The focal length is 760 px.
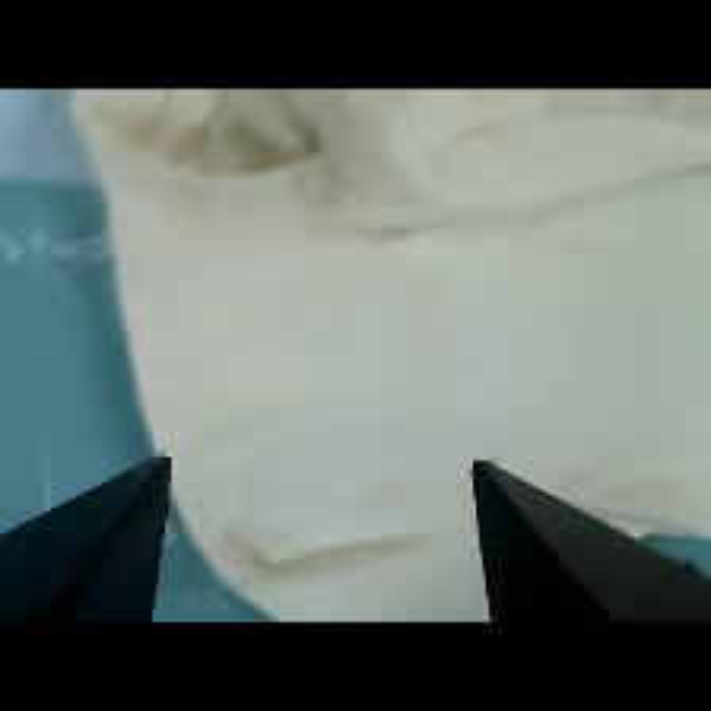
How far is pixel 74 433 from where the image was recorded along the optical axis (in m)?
0.235

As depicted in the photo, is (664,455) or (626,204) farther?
(664,455)

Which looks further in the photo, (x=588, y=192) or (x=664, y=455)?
(x=664, y=455)

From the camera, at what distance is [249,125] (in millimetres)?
203

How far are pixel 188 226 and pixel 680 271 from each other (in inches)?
7.89

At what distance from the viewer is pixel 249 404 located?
0.255 metres

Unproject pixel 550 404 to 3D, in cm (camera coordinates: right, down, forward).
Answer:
(9.1, 1.5, 31.6)

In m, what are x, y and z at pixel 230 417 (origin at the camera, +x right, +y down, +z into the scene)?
(-0.034, 0.017, 0.255)

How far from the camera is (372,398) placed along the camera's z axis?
0.275 meters

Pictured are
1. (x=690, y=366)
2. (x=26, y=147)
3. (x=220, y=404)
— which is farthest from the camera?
(x=690, y=366)

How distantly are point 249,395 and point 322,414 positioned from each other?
3.1 centimetres

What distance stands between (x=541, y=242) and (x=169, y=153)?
134 millimetres

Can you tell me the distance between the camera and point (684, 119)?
0.261 meters

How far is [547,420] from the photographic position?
0.321 meters

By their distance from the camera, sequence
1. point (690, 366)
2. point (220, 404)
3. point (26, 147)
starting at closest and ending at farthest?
point (26, 147)
point (220, 404)
point (690, 366)

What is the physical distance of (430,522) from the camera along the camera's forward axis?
328 mm

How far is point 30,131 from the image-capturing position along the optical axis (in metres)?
0.182

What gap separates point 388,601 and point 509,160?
0.210m

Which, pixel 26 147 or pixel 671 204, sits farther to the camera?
pixel 671 204

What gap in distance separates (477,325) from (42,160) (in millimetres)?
156

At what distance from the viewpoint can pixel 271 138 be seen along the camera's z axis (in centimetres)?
20.7

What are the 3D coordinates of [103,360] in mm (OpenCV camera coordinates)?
(-67, -2, 224)

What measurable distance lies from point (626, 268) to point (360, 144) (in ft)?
0.423
